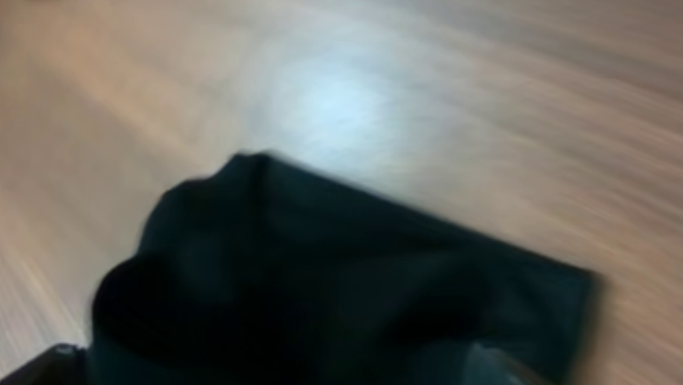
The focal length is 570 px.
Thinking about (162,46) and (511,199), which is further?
(162,46)

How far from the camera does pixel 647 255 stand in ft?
0.801

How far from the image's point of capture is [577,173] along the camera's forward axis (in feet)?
0.864

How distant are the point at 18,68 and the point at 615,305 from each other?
0.507 meters

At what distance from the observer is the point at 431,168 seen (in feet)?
0.962

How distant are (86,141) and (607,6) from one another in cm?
35.6

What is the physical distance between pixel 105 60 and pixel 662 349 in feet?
1.341

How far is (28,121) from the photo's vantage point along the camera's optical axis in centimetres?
46.2

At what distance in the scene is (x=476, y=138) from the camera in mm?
288

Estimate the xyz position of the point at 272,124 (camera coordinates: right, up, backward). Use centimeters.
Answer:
(-4.3, 4.2, -34.4)

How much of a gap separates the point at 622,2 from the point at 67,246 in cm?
37.5

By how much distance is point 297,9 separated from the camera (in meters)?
0.361

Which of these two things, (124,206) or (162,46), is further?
(162,46)

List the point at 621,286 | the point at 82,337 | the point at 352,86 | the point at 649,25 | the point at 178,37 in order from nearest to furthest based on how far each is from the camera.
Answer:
the point at 621,286
the point at 649,25
the point at 352,86
the point at 82,337
the point at 178,37

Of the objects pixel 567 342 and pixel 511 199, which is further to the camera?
pixel 511 199

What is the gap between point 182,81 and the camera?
39.0 centimetres

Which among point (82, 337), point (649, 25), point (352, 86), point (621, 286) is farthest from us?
point (82, 337)

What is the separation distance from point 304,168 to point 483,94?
0.105m

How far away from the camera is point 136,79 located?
41.3 centimetres

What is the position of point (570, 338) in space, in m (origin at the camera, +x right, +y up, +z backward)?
(0.093, -0.060, -0.246)

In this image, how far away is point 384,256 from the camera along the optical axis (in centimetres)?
27.9

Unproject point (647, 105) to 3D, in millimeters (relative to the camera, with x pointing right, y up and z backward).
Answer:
(131, 38, -259)

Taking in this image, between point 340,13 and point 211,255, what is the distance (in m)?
0.166
